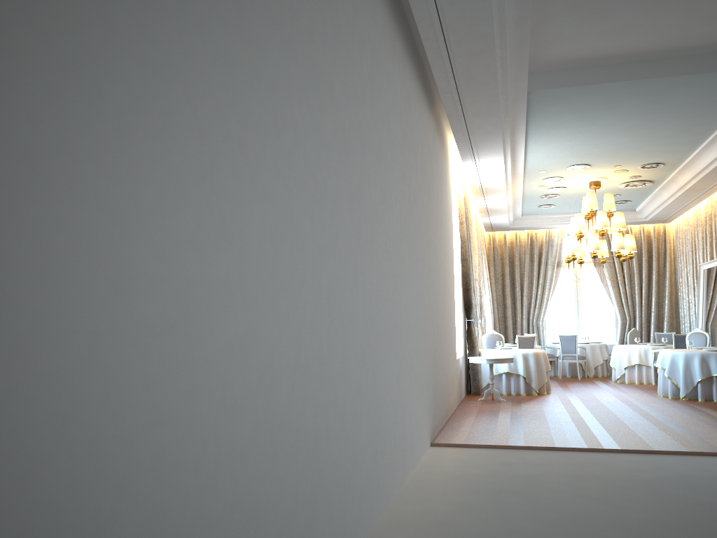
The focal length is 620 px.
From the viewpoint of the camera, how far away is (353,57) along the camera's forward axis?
417 centimetres

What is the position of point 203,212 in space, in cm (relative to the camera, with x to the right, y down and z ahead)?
(-52, -19, 207)

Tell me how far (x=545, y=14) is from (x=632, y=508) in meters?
4.82

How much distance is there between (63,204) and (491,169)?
396 inches

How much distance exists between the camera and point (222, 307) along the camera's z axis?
218 centimetres

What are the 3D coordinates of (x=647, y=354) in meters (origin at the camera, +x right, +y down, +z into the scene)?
(6.39, 1.90, 13.73)

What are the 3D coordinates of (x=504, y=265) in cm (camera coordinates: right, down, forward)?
(423, -11, 1798)

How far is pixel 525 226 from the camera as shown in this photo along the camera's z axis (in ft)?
56.8

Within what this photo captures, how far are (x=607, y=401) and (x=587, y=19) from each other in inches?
265

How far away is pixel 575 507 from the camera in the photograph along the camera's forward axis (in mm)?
4655

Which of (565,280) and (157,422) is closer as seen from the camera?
(157,422)

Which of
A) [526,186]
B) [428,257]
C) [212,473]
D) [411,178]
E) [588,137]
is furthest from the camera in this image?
[526,186]

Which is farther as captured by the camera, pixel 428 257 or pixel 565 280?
pixel 565 280

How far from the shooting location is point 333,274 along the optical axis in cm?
353

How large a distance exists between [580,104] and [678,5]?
2.19 metres

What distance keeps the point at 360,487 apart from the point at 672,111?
7529 millimetres

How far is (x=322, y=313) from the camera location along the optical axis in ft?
10.8

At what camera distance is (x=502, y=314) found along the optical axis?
59.4 feet

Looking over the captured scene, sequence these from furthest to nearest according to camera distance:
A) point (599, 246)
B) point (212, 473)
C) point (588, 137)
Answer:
point (599, 246)
point (588, 137)
point (212, 473)

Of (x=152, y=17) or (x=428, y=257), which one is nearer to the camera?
(x=152, y=17)

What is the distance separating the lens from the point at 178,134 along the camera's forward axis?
1930 mm

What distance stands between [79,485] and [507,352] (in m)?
11.1

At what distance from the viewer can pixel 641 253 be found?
56.8ft
